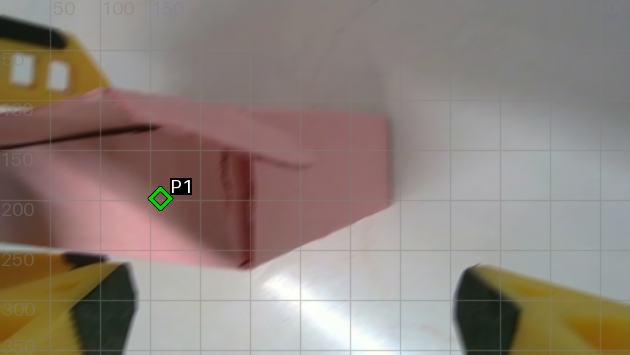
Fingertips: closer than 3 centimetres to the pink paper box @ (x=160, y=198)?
No.
